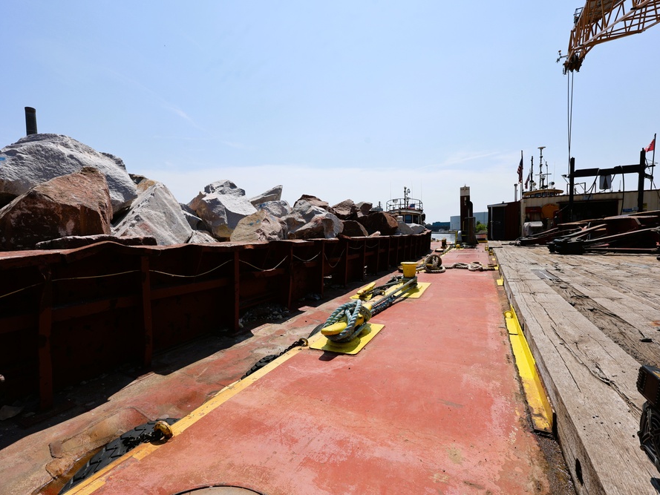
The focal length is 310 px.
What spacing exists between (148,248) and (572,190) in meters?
24.4

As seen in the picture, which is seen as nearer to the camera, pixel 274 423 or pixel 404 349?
pixel 274 423

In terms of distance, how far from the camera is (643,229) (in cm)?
1013

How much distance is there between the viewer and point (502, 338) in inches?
149

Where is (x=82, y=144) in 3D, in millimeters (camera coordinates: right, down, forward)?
(-5068, -2103, 6431)

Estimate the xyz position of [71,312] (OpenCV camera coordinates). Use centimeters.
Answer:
(-240, 60, 292)

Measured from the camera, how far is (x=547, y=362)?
2359mm

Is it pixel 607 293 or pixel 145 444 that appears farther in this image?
pixel 607 293

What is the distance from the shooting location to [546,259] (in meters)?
8.64

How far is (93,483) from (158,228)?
4261 mm

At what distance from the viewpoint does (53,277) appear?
9.37ft

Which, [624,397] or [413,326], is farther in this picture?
[413,326]

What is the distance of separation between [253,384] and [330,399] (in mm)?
751

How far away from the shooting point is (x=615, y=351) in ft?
7.74

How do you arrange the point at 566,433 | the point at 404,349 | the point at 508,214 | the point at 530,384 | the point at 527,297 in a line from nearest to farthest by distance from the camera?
the point at 566,433 → the point at 530,384 → the point at 404,349 → the point at 527,297 → the point at 508,214

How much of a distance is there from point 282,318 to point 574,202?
25.7 meters

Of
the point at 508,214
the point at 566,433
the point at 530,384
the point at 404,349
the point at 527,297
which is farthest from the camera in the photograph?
the point at 508,214

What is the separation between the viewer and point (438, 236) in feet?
168

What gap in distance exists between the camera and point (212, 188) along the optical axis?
976 cm

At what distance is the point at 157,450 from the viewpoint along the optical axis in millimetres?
2024

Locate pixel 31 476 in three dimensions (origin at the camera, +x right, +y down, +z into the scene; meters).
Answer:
(-1.92, 1.48, 2.03)

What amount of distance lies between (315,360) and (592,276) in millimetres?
5200

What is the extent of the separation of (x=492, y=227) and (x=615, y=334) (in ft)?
96.5
